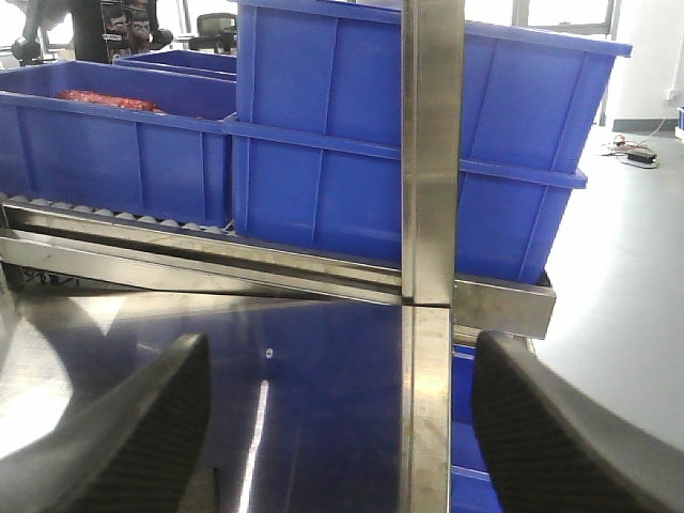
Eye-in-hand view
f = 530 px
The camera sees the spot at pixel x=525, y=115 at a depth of 65.3 centimetres.
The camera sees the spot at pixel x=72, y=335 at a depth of 62.6 centimetres.
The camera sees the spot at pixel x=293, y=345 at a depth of 60.0 centimetres.
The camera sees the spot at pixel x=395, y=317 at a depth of 64.6 centimetres.
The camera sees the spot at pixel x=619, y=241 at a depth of 264.1 centimetres.
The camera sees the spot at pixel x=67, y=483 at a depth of 6.7 centimetres.
